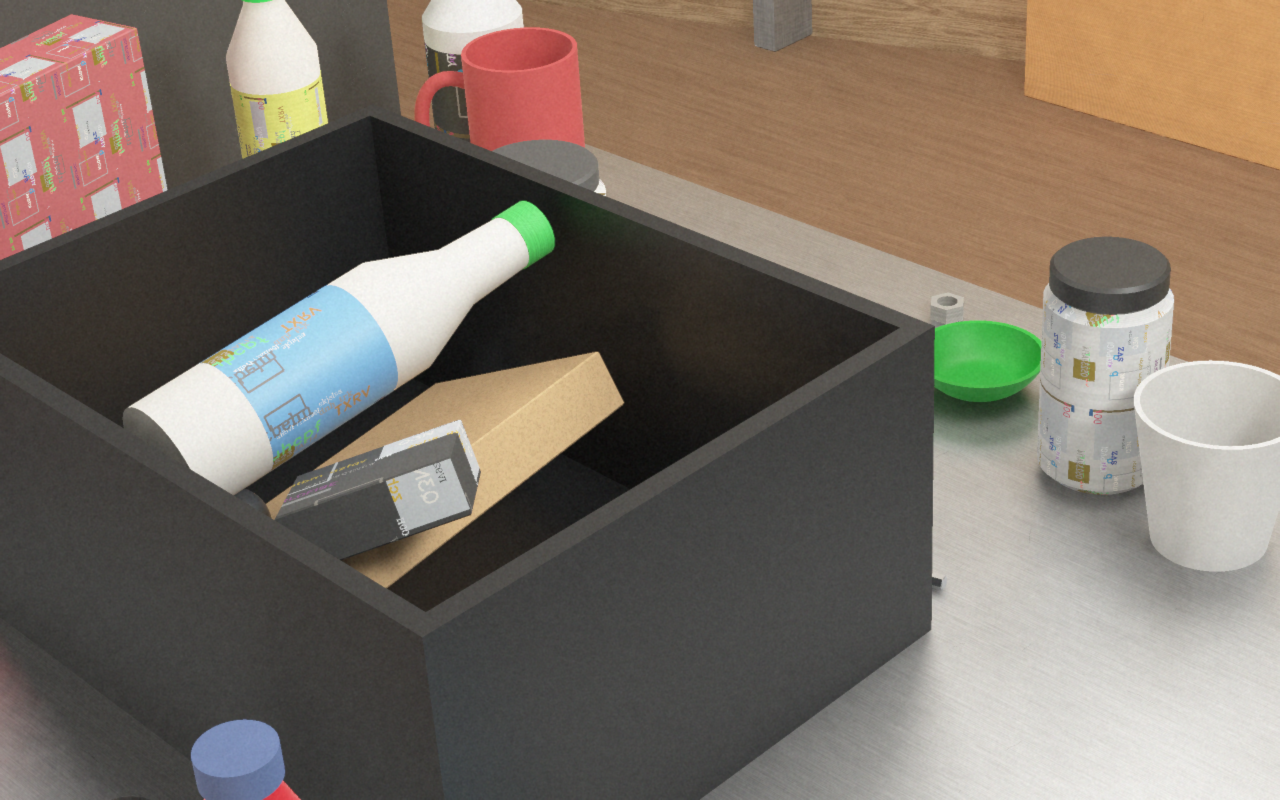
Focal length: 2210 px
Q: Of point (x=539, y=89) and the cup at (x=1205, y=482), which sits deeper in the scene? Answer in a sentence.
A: Looking at point (x=539, y=89) and the cup at (x=1205, y=482), the one further back is point (x=539, y=89).
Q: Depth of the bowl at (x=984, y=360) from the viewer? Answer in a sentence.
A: The bowl at (x=984, y=360) lies at roughly 128 cm from the camera.
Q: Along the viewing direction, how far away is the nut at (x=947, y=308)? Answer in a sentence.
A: The range from the camera to the nut at (x=947, y=308) is 133 cm.
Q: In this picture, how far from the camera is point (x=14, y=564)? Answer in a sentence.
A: The depth of point (x=14, y=564) is 109 cm.
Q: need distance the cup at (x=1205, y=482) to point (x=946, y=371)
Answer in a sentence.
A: The actual distance between the cup at (x=1205, y=482) and point (x=946, y=371) is close to 24 cm.
